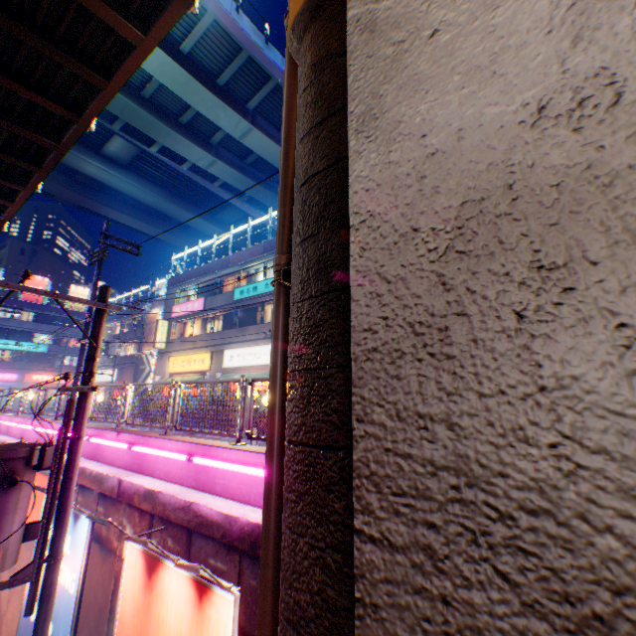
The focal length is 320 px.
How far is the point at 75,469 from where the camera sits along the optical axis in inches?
211

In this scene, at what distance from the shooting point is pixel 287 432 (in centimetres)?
180

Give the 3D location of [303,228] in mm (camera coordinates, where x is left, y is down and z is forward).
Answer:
(91, -567, 2004)

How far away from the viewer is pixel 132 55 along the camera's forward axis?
7234 millimetres

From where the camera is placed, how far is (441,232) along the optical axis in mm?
1028

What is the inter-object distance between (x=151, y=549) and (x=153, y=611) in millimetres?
751

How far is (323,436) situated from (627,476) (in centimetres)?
112

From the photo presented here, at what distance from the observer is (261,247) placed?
75.3ft

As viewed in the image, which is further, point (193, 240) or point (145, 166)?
point (193, 240)

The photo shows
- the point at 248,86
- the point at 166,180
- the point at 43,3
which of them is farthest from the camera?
the point at 166,180

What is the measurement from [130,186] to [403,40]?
4162 centimetres

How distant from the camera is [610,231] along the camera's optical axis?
776mm

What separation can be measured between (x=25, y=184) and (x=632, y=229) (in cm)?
1683

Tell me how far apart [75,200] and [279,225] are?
1837 inches

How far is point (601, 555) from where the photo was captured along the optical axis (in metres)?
0.67

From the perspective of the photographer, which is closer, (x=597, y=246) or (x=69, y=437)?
(x=597, y=246)

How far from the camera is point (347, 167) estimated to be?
1.85 metres

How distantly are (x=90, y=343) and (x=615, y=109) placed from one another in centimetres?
711

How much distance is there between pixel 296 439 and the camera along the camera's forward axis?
170 centimetres

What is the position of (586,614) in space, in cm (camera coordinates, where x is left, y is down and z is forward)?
(-56, 62, 67)

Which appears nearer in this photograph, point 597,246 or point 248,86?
point 597,246

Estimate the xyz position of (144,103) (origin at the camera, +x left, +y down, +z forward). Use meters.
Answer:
(13.33, -16.47, 24.45)

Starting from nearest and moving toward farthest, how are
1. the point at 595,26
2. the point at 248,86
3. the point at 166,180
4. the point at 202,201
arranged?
the point at 595,26 < the point at 248,86 < the point at 166,180 < the point at 202,201
